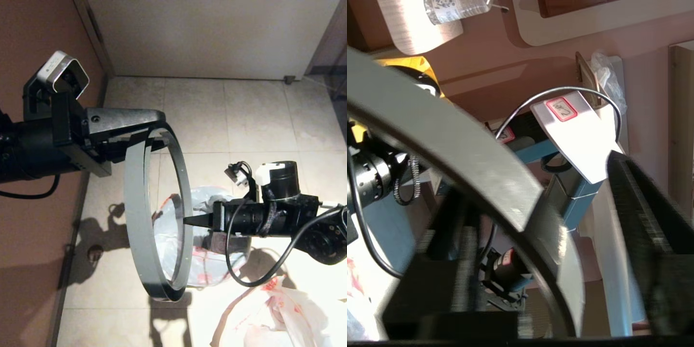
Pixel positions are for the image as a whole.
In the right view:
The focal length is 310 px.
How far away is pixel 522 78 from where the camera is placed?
1115 mm

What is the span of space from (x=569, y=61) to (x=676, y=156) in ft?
1.704

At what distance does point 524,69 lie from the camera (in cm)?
110.1

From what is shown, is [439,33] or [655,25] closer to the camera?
[439,33]

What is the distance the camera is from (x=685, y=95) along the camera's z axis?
3.363ft

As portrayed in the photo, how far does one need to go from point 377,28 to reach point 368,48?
80 millimetres

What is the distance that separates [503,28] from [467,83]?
0.741ft

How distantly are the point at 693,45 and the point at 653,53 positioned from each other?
120mm

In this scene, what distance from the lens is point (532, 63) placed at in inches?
42.97

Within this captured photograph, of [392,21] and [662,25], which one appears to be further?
[662,25]

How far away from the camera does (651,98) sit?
44.60 inches

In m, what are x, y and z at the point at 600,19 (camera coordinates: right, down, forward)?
(0.261, -0.505, 1.022)

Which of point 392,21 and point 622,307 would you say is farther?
point 622,307

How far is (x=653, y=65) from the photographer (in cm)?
108.4

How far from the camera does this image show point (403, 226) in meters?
1.227

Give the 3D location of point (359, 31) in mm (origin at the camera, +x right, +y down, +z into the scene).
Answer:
(-557, -492, 1074)

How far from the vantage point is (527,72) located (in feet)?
3.627
